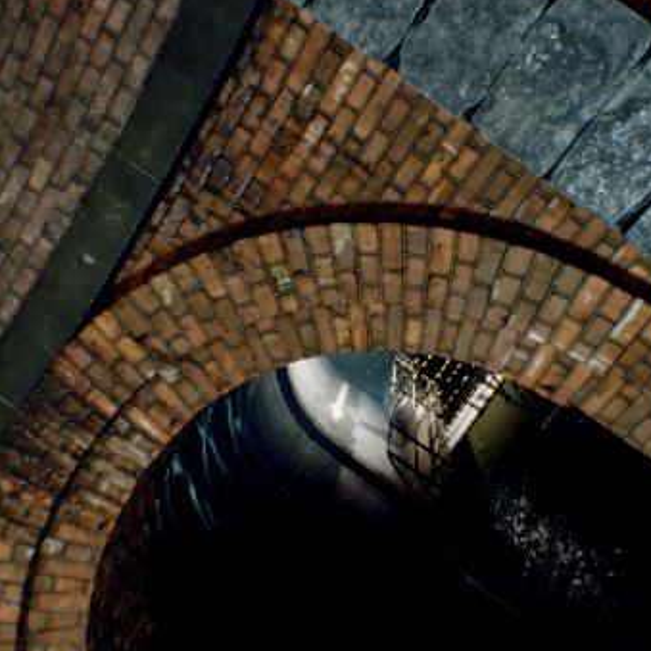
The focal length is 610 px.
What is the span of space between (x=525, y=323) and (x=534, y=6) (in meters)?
1.31

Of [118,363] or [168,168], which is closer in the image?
[168,168]

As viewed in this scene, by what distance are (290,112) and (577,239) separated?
1409 millimetres

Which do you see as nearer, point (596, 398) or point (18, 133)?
point (596, 398)

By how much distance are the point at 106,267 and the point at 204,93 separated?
3.23ft

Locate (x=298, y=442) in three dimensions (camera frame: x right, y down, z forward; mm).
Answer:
(-384, 1923, 10724)

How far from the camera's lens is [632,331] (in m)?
2.53

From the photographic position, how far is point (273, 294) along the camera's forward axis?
9.65 feet

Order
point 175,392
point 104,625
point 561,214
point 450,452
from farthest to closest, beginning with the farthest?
point 450,452, point 104,625, point 175,392, point 561,214

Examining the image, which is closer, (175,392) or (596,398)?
(596,398)

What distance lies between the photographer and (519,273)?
258 centimetres

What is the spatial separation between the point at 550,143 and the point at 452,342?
3.54 feet

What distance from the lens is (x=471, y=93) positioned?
2294 millimetres

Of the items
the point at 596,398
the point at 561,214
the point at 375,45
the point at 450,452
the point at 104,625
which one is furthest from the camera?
the point at 450,452

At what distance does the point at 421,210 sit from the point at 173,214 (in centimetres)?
122

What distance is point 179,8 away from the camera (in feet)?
8.93

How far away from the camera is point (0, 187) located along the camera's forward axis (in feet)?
10.6

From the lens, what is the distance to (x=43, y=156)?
10.3 feet

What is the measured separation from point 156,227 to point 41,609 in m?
2.12

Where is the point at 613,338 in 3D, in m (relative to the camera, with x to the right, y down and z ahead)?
(1.27, 0.06, 2.58)

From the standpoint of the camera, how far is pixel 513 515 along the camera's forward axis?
930cm

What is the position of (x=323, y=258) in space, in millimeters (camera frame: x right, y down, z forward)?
(4, -317, 2809)

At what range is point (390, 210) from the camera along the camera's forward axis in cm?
279
